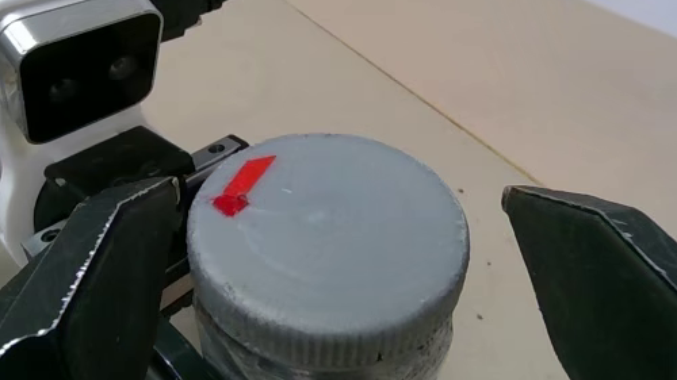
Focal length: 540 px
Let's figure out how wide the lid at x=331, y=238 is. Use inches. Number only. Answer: 1.9
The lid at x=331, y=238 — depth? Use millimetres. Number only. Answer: 92
